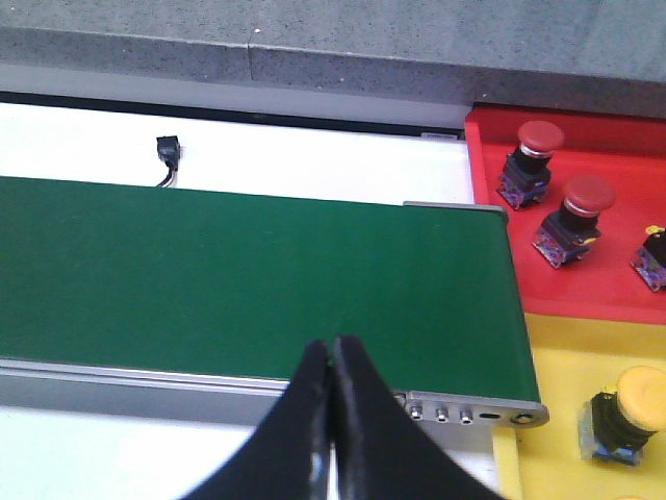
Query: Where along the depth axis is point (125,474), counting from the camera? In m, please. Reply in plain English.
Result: 0.324 meters, roughly.
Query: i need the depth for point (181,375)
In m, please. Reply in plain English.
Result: Approximately 0.299 meters.
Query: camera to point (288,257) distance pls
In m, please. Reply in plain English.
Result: That's 0.355 meters.
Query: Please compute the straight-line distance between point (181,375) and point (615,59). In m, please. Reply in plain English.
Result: About 0.467 meters apart.
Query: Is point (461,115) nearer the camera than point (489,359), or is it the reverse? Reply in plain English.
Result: That would be point (489,359).
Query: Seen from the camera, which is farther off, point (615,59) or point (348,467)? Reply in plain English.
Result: Point (615,59) is farther.
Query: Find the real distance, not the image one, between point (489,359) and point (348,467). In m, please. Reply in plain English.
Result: Just about 0.254 meters.
